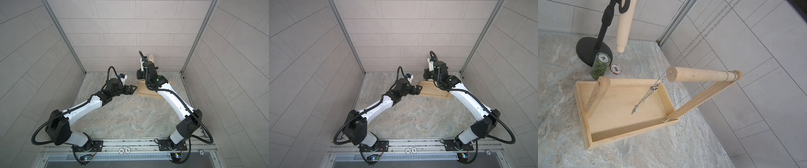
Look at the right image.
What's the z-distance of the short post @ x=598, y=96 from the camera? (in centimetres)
The camera is 22.3 centimetres from the short post @ x=598, y=96.
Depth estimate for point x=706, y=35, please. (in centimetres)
Depth: 66.4 centimetres.
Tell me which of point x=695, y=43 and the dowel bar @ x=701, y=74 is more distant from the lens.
It's point x=695, y=43.
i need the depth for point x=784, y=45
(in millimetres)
Roughly 547 millimetres from the viewpoint.
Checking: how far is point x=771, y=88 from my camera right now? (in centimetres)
57.2 centimetres.
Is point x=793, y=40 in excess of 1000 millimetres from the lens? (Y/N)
N
